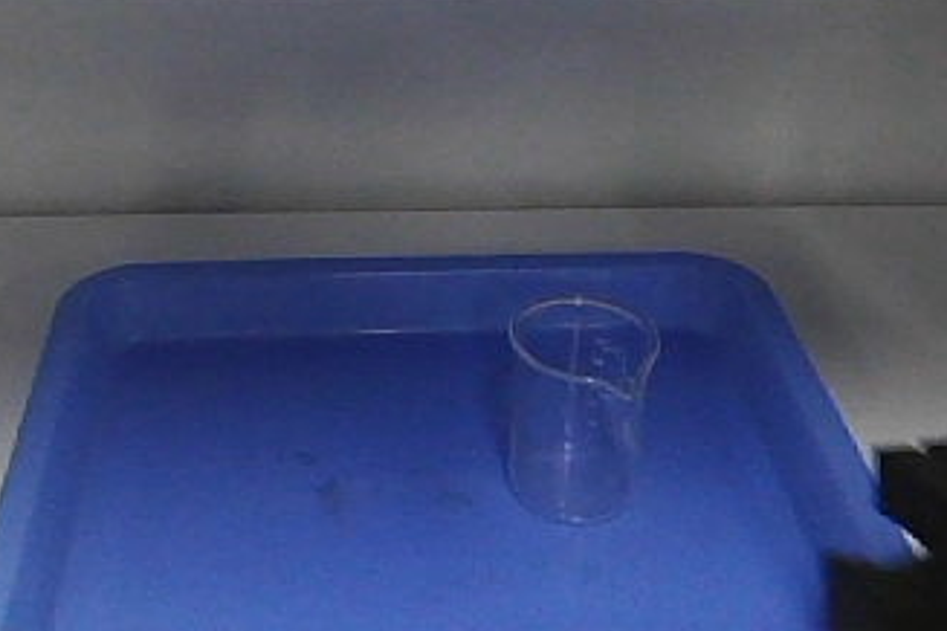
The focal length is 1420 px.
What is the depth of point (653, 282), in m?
0.680
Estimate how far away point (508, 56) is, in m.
0.775
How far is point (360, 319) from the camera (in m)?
0.678
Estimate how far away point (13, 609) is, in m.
0.485
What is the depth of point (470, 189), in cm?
80.9
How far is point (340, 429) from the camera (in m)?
0.620
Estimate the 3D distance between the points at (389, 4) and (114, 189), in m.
0.188
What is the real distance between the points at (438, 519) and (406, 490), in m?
0.022
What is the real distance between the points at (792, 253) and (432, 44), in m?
0.221
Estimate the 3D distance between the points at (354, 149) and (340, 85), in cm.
3.9
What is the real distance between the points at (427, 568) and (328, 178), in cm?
30.5
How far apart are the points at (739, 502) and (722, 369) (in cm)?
8.7
